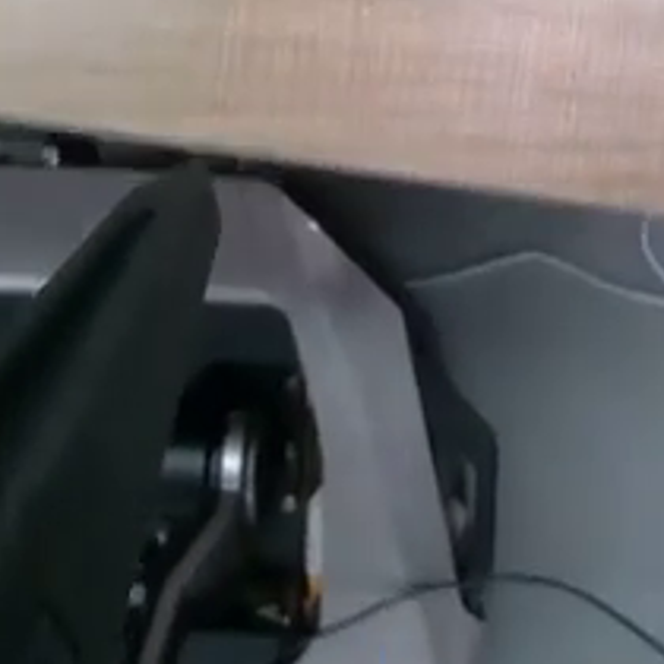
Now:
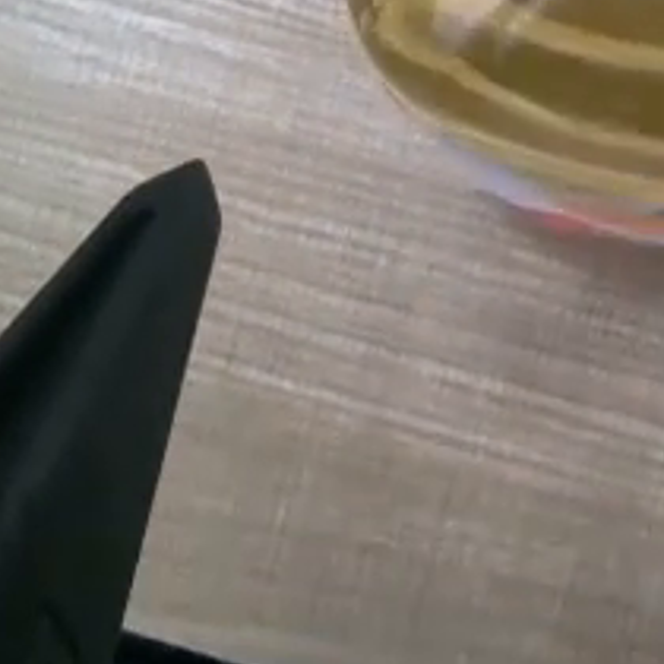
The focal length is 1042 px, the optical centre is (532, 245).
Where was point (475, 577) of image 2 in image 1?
[391, 52]
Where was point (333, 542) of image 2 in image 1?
[273, 40]
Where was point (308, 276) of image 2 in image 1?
out of view
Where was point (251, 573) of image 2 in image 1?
[211, 74]
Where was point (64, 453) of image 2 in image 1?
on the gripper
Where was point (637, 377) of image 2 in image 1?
out of view
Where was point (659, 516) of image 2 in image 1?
out of view
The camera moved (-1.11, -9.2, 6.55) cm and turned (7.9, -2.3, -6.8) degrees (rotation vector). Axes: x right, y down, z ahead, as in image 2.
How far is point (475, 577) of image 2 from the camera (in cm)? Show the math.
In image 1: (391, 52)
Lens distortion: small
Corrected for the turn = (391, 52) rotated by (-7.9, 2.3, 6.8) degrees = (450, 186)
Parallax in y = 186 - 577 = -391 px
Pixels from centre = 186 - 245 = -59 px
Depth = (focal length * move down - pixels from centre * move ahead) / parallax = (1042 * (-9.2) - (-59) * 6.55) / (-391) = (-9586.4 - (-386.45)) / (-391) = -9199.95 / (-391) = 23.5 cm
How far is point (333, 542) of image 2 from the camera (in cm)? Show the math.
In image 1: (273, 40)
Lens distortion: small
Corrected for the turn = (273, 40) rotated by (-7.9, 2.3, 6.8) degrees = (338, 161)
Parallax in y = 161 - 542 = -381 px
Pixels from centre = 161 - 245 = -84 px
Depth = (focal length * move down - pixels from centre * move ahead) / parallax = (1042 * (-9.2) - (-84) * 6.55) / (-381) = (-9586.4 - (-550.2)) / (-381) = -9036.2 / (-381) = 23.7 cm
